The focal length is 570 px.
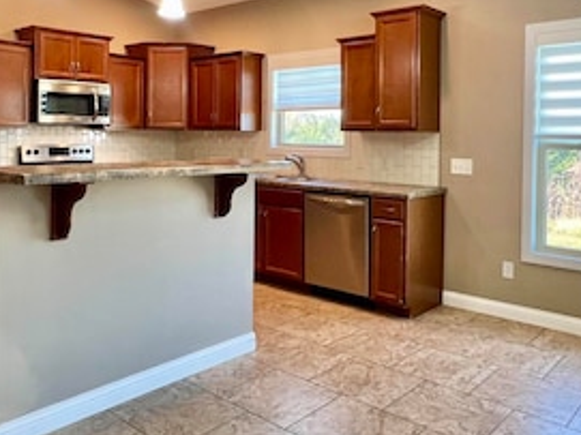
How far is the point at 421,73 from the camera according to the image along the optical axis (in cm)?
440

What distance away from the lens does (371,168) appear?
17.0ft

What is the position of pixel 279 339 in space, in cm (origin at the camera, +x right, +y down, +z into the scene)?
(-9, 79, 396)

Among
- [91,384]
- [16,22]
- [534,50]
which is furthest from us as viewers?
[16,22]

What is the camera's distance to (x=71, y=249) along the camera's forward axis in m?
2.67

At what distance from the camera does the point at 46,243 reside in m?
2.57

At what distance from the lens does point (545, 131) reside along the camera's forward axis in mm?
4157

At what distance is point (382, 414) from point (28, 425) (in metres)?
1.67

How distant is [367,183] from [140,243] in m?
2.62

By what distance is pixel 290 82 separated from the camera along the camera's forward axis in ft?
18.7

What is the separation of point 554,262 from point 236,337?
2342 millimetres

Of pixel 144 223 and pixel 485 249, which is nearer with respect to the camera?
pixel 144 223

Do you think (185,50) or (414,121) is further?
(185,50)

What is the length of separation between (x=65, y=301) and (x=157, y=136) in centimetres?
418

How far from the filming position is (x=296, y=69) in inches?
220

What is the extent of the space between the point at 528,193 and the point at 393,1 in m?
1.96

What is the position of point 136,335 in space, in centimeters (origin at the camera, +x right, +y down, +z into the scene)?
(-82, 59, 304)

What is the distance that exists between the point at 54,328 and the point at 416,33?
3283 mm

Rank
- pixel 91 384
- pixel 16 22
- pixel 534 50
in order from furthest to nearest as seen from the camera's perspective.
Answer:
pixel 16 22 > pixel 534 50 > pixel 91 384

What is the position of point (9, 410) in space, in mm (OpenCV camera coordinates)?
(-1242, 827, 2569)

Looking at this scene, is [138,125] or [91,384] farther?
[138,125]

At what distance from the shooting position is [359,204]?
456 cm

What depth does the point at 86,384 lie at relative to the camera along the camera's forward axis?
2856mm
